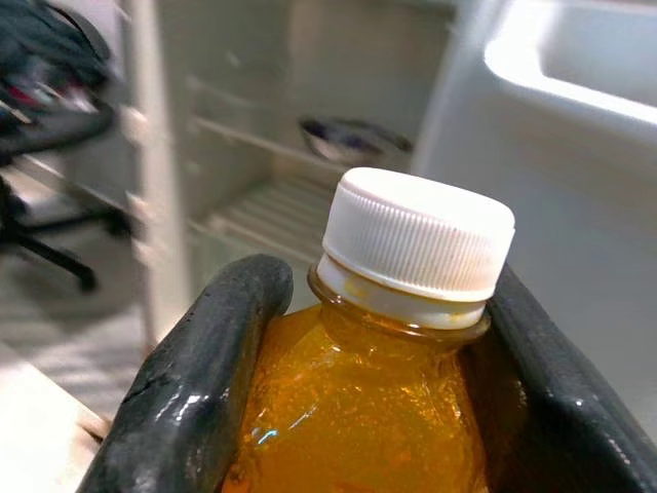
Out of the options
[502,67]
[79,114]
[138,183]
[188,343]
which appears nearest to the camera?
[188,343]

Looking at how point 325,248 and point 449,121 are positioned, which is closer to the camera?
point 325,248

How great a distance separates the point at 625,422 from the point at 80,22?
1326 millimetres

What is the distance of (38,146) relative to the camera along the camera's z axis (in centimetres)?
92.4

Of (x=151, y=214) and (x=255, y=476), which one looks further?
(x=151, y=214)

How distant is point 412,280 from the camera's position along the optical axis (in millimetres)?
62

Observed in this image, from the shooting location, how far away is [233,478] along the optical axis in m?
0.066

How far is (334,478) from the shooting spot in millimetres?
66

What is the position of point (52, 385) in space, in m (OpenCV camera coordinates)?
(-0.610, 0.326, 0.932)

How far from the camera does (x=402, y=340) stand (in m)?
0.066

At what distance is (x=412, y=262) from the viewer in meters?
0.061

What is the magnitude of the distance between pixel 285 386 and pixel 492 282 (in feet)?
0.123

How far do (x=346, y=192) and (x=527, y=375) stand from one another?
0.129 feet

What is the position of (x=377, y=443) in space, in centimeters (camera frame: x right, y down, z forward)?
(0.9, 3.3, 6.6)

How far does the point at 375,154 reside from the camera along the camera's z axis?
20.64 inches

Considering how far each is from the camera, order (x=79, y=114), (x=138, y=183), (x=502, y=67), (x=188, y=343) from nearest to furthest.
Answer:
(x=188, y=343) → (x=502, y=67) → (x=138, y=183) → (x=79, y=114)

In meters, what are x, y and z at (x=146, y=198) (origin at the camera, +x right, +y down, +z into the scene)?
(-0.262, -0.063, 0.612)

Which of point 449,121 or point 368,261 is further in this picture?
point 449,121

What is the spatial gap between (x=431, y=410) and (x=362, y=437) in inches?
0.47

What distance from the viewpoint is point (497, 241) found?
6.1 cm

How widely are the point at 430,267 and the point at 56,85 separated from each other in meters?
1.195

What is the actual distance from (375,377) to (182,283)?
75.0 centimetres

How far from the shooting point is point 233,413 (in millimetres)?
61
